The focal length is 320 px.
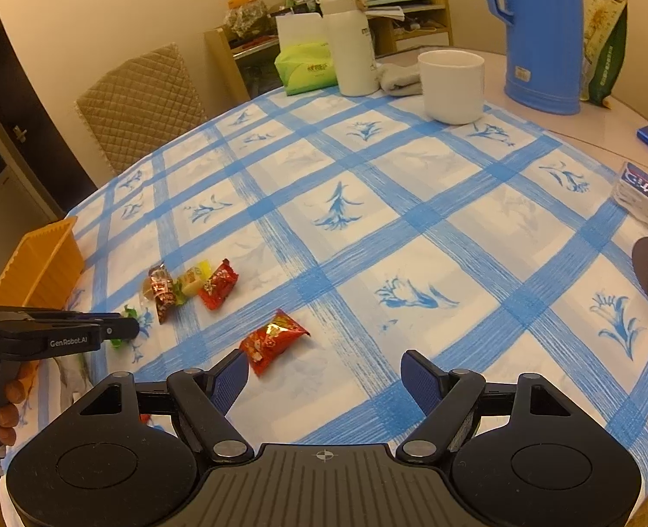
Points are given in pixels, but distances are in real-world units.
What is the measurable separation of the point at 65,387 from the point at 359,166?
1.235ft

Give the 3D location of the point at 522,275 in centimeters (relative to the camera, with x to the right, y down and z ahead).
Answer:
(14.9, 0.7, 21.0)

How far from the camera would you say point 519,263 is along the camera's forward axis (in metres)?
0.22

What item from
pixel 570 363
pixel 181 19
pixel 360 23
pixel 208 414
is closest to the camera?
pixel 208 414

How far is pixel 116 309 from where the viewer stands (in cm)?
29.6

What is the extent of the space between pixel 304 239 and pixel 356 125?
21.3cm

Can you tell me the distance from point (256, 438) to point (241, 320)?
0.314 feet

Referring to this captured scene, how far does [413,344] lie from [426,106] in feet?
1.04

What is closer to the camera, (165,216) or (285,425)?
(285,425)

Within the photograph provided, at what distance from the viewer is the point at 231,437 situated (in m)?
0.06

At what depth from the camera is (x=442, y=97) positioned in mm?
336

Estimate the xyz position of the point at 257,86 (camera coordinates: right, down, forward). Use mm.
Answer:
(-277, -745, 1198)

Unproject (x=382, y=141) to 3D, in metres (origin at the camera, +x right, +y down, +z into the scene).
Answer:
(0.070, -0.146, 0.365)

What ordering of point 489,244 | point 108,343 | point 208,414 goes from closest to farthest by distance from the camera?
point 208,414
point 489,244
point 108,343

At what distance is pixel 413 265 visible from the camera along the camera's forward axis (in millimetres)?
241

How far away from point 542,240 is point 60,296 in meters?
0.54

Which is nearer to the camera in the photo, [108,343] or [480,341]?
[480,341]

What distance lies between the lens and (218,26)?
100.2cm

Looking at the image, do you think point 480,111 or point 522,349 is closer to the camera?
point 522,349

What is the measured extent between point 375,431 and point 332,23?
0.51 m

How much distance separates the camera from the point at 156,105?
96.3cm

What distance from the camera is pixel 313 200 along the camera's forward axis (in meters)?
0.32

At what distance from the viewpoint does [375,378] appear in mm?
194
